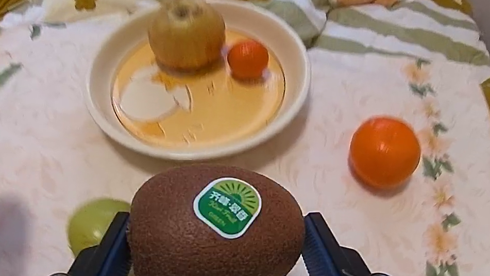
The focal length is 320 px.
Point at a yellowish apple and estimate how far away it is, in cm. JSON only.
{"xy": [187, 37], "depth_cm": 26.2}
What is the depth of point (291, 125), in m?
0.270
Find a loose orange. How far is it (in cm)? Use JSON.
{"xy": [385, 153], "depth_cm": 21.0}
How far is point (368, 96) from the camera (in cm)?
28.7
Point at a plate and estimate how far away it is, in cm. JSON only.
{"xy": [294, 91], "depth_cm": 26.1}
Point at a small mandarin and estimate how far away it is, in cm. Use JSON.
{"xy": [249, 59], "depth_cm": 27.3}
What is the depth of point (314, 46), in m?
0.608
